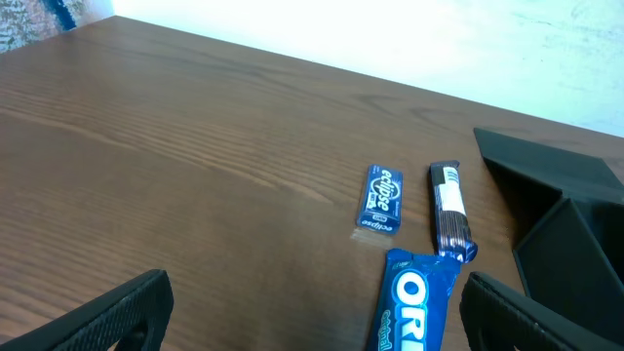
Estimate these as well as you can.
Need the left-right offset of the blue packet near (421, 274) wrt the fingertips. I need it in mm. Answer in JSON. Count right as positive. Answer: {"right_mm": 80}
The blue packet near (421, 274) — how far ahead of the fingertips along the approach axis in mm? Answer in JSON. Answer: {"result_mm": 108}
